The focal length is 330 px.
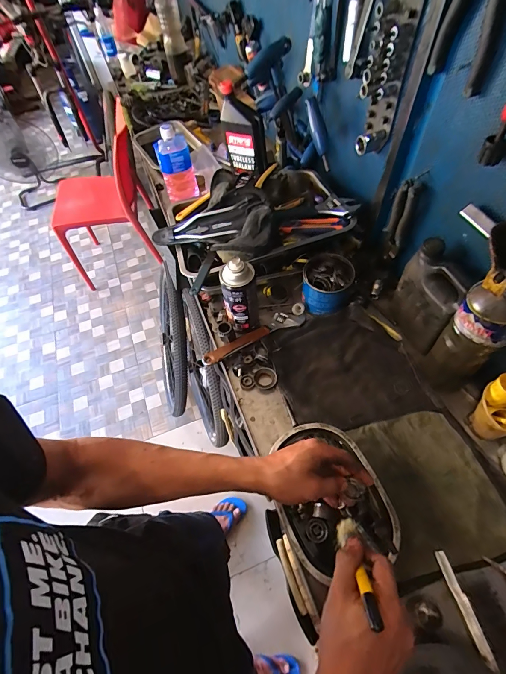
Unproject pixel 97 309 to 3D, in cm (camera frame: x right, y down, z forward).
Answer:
(-90.6, -16.0, 189.5)

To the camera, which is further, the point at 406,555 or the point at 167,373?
the point at 167,373

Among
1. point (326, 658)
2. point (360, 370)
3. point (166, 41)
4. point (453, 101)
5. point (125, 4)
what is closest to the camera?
point (326, 658)

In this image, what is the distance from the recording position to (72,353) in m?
1.74

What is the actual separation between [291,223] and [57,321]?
1.67 metres

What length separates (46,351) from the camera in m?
1.74

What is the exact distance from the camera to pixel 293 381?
2.033 feet

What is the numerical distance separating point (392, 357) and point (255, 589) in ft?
3.35

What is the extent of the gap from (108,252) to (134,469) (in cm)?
207.6

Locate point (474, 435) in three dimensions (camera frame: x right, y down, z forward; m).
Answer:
(0.374, 0.166, 0.551)

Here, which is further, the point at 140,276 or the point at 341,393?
the point at 140,276

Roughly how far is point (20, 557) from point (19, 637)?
0.04 m

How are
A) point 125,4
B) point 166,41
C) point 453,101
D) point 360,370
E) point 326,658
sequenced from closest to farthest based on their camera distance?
point 326,658, point 453,101, point 360,370, point 166,41, point 125,4

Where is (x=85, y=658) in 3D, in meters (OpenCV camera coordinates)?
(-0.105, 0.201, 0.203)

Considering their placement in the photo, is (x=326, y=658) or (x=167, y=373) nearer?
(x=326, y=658)

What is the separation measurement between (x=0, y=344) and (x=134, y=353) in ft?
2.45

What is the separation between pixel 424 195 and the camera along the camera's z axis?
1.862 feet

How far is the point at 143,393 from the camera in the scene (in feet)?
5.12

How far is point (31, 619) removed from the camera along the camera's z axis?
0.597ft

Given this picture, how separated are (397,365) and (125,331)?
59.31 inches

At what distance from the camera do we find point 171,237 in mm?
715

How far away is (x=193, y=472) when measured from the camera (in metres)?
0.39

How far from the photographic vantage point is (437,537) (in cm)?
47.4
